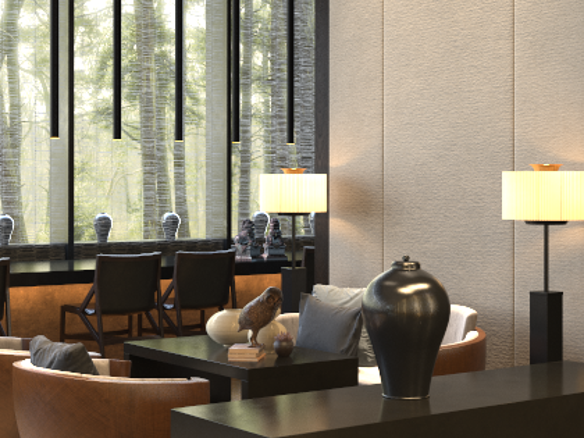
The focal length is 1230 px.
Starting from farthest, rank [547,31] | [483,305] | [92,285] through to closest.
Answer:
1. [92,285]
2. [483,305]
3. [547,31]

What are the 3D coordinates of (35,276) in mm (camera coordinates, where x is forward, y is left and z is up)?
(7908, 1649, -365)

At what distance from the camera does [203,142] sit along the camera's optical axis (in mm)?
10514

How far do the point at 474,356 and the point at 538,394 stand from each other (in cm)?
106

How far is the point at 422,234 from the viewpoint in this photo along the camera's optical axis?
6.43 m

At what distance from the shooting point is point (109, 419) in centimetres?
429

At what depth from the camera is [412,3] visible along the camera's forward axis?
646cm

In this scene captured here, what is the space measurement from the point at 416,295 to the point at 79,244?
6051 millimetres

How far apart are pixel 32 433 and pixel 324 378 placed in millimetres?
1324

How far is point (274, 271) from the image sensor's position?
902 centimetres

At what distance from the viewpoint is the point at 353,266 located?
6888mm

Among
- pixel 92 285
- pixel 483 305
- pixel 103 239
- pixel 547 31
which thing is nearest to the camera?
pixel 547 31

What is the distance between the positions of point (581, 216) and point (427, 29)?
61.8 inches

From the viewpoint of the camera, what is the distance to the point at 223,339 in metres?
5.59

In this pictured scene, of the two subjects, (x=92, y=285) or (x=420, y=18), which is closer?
(x=420, y=18)

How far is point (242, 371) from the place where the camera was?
5.00 meters

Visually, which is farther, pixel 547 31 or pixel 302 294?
pixel 302 294

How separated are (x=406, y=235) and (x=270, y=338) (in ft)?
4.69

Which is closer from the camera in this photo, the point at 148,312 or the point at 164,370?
the point at 164,370

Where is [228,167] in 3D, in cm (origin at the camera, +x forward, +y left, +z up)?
(1060, 55, 44)

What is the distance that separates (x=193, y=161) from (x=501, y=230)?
4885 mm

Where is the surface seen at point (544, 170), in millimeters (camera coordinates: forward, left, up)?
(5338, -1093, 212)

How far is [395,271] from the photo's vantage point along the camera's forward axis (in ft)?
14.0
